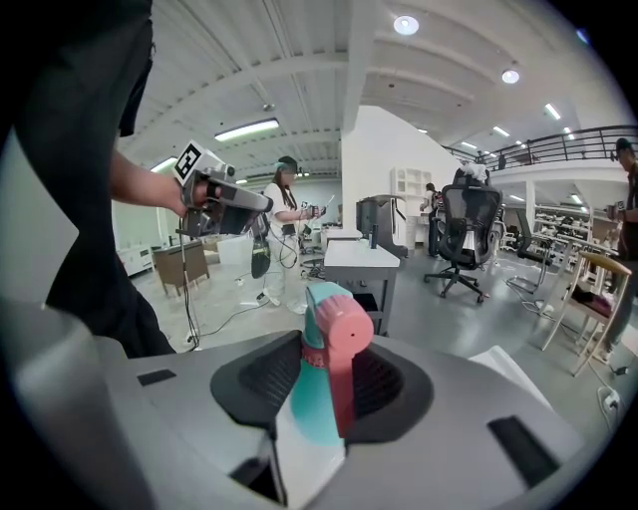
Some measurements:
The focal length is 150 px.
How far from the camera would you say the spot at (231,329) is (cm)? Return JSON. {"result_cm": 135.5}
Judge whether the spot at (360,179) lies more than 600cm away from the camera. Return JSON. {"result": false}
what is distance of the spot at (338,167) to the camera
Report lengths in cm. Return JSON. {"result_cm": 473.3}
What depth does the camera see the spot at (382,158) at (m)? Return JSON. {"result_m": 3.081}
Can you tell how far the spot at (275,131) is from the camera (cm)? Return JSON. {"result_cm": 271.2}
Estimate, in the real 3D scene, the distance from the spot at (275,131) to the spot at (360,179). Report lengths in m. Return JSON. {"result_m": 2.216}
